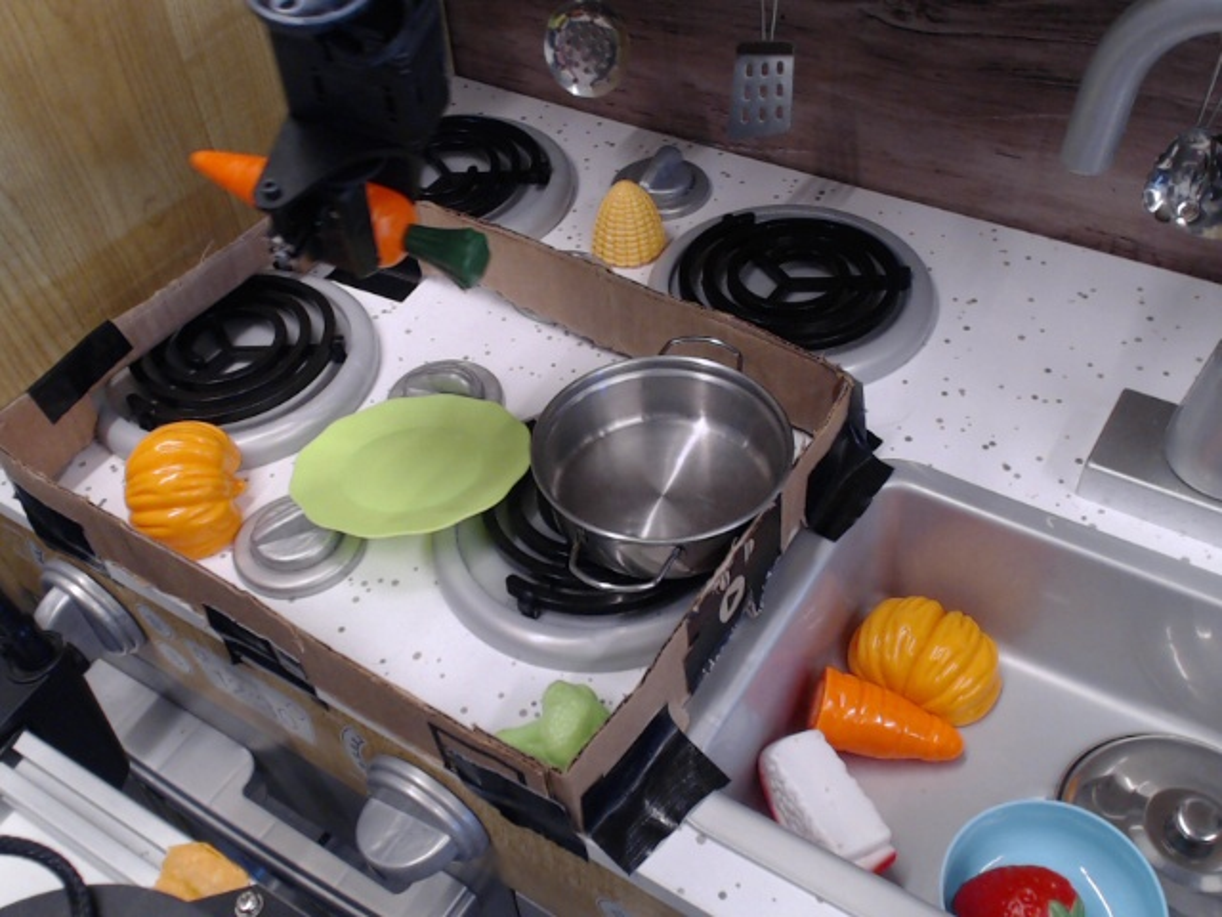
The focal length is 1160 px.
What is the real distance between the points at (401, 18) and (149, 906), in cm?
25.0
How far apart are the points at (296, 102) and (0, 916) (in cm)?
24.9
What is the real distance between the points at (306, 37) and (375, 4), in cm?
2.3
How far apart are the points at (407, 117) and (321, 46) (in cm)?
3.2
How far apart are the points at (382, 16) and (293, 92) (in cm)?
4.7
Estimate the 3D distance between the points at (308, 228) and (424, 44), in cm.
7.3
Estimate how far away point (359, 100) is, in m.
0.364
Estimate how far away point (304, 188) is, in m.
0.366
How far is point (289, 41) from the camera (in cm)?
35.2
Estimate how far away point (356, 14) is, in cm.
34.1
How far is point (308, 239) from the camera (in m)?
0.388
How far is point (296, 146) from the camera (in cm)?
37.4
